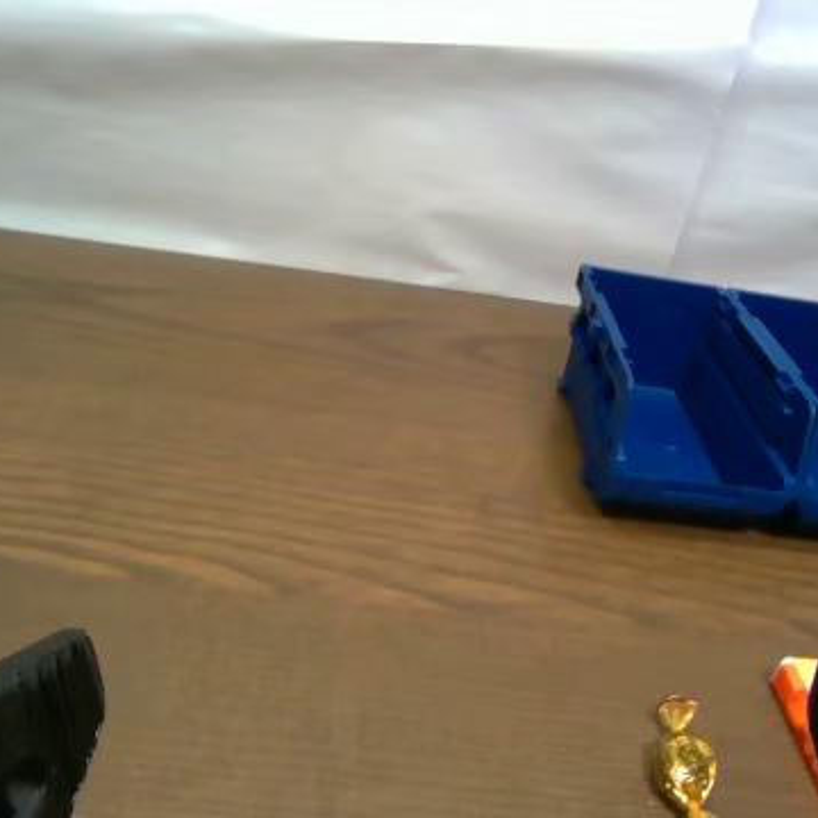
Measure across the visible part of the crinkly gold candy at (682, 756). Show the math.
True span: about 2.2 cm
Edge pixels: (656, 755), (713, 758)
Span in the image = sqrt((713 - 656)^2 + (758 - 755)^2) = 57 px
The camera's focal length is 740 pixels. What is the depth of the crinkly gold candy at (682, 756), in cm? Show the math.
Distance = focal length * true span / span in the image = 740 * 2.2 / 57 = 28.6 cm
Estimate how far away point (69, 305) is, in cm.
50.5
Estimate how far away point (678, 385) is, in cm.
50.6
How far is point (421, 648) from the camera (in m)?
0.31
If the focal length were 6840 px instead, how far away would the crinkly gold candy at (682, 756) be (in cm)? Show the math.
Distance = focal length * true span / span in the image = 6840 * 2.2 / 57 = 264.0 cm
